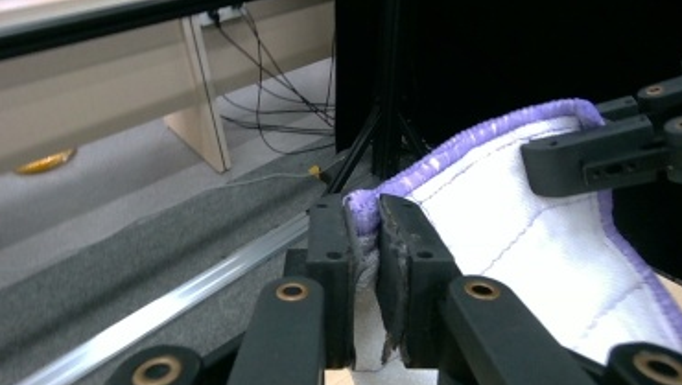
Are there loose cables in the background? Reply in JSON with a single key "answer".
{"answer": "yes"}
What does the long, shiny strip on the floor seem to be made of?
Metal, possibly aluminium
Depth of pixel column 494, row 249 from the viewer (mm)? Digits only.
142
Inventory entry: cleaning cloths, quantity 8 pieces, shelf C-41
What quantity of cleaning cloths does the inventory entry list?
The entry lists 8 pieces.
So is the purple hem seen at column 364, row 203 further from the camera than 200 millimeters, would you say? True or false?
False.
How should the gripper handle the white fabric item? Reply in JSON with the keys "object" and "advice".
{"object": "white fabric item", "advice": "Hold it firmly by the edge and move it slowly so that it doesn't slip or snag."}
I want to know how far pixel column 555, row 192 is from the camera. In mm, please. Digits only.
149
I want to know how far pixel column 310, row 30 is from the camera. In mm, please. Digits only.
1590
